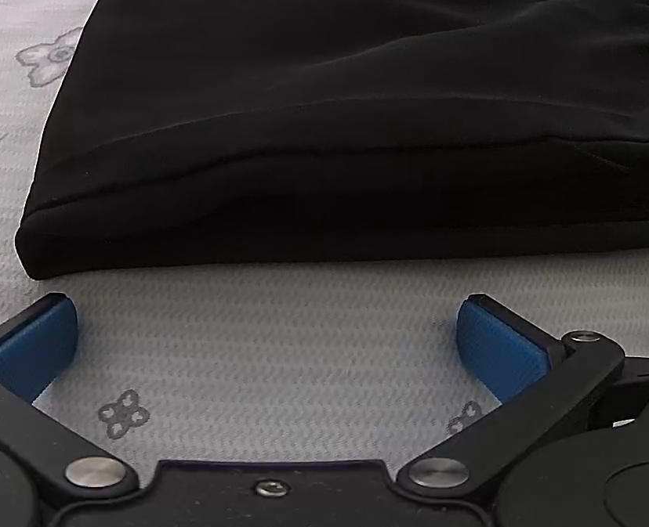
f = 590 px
Query: Does the spot at x=367, y=99 lie beyond 7cm of the camera?
Result: Yes.
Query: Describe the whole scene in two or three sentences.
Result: A piece of dark fabric lies folded on a pale, textured surface decorated with small flower-like shapes. A gripper with padded fingers reaches in from the bottom of the view, with its fingers open in front of the fabric.
Query: From where the camera sits, does the spot at x=372, y=40 lie nearer than the spot at x=505, y=409?
Result: No.
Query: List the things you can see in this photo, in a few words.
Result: Folded black fabric, patterned pale surface, gripper
Query: How far back from the lens is the black pants located at x=430, y=76? In centimeters, please.
Result: The z-distance from the camera to the black pants located at x=430, y=76 is 18.0cm.
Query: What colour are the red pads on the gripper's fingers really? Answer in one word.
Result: Blue
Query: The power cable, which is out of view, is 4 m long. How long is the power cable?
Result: The power cable is 4 m long.
